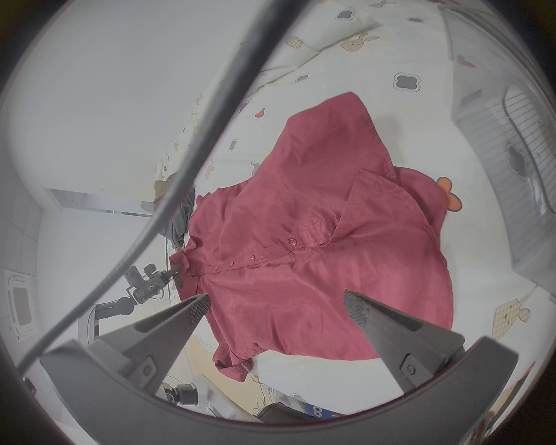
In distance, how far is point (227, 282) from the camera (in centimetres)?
33.5

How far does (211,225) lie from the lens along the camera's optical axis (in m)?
0.400

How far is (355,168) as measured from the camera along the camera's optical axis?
0.143 m

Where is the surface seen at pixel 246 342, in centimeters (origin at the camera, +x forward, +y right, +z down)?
(27.3, -6.8, 26.1)

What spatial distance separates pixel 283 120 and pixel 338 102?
0.676 feet

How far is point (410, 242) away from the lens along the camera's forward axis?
0.124 metres

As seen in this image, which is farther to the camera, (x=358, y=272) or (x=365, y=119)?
(x=358, y=272)

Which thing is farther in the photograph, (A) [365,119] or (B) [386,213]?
(B) [386,213]

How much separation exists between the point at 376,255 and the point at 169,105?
4.254ft

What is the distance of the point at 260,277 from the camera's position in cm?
24.9

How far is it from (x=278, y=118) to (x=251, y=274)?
342mm

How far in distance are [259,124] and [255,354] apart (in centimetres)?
55.2

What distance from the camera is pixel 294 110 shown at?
273 millimetres

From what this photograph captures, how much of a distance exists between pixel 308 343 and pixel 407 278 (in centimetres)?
16.3

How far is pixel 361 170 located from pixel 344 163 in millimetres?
19

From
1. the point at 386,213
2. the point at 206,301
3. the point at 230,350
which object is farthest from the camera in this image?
the point at 230,350

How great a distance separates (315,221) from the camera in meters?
0.187

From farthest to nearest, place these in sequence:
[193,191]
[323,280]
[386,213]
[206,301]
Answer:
1. [193,191]
2. [323,280]
3. [386,213]
4. [206,301]

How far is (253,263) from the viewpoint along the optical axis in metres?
0.281

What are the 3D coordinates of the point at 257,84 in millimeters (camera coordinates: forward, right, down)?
(353, -61, -418)

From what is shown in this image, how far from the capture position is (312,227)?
0.631 ft

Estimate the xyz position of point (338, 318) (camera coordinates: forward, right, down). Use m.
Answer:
(0.160, 0.076, 0.119)

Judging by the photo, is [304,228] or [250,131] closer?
[304,228]
